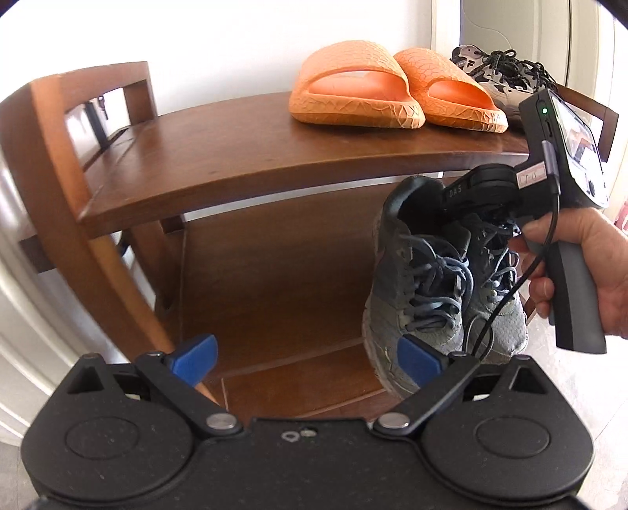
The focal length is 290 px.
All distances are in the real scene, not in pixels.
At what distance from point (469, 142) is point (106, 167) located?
29.5cm

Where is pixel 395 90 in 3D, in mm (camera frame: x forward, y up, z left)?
(205, 149, -71)

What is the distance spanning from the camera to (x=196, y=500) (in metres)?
0.04

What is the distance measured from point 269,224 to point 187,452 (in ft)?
1.33

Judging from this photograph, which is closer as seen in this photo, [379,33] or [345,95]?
[345,95]

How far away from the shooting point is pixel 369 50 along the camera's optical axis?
0.670 ft

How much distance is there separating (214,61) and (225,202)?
397 millimetres

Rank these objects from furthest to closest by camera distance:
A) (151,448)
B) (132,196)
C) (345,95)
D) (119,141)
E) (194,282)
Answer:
(194,282) > (119,141) > (345,95) > (132,196) > (151,448)

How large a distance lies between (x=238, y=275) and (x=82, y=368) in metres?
0.29

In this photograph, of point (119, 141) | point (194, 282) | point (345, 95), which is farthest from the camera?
point (194, 282)

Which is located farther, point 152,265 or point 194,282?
point 194,282

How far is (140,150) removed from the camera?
0.21 meters

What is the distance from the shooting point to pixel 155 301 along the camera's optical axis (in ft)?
1.05

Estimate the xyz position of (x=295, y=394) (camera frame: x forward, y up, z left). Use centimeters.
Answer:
(44.5, -20.5, 2.5)

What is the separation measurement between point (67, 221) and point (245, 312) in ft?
0.72

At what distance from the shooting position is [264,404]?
1.414 ft

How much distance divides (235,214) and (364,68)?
328 mm

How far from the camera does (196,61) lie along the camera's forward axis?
36.5 cm

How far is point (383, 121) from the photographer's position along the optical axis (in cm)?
18.6

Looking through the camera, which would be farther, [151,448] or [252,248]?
[252,248]

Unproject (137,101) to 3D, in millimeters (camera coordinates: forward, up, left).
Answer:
(293, 225, 233)

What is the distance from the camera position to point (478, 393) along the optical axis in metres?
0.08

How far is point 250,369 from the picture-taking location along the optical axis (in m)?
0.27
